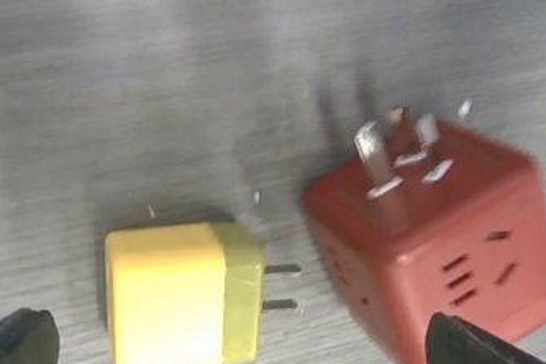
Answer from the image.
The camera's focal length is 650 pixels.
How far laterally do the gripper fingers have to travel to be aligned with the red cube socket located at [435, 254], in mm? 51 millimeters to the right
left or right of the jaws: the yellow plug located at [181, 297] left
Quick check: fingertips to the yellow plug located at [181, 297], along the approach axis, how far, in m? 0.026 meters
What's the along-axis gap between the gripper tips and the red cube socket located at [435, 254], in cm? 2.7 centimeters
